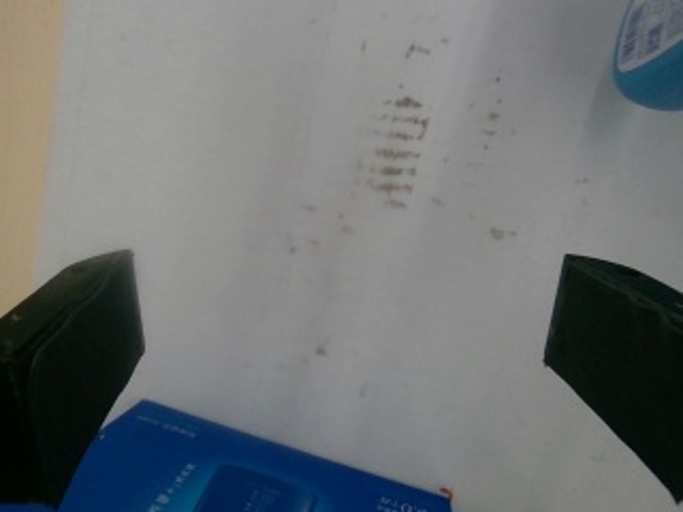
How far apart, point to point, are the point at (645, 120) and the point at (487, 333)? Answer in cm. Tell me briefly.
Around 16.1 centimetres.
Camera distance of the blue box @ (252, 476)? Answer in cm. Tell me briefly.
The blue box @ (252, 476) sits about 30.0 centimetres away.
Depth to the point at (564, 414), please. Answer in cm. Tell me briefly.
About 32.2 centimetres from the camera.
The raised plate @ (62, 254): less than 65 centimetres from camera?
The camera can't see the raised plate from here.
